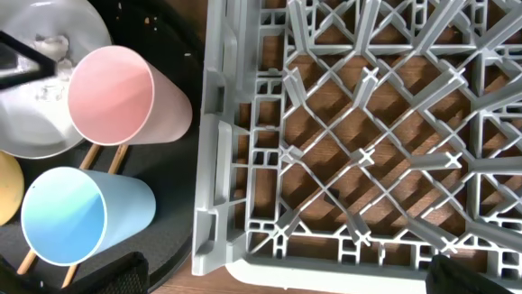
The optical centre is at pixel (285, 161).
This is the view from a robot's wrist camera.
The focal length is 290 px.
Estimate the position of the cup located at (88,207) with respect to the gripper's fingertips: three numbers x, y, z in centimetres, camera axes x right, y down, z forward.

-19.0, 1.0, 18.6

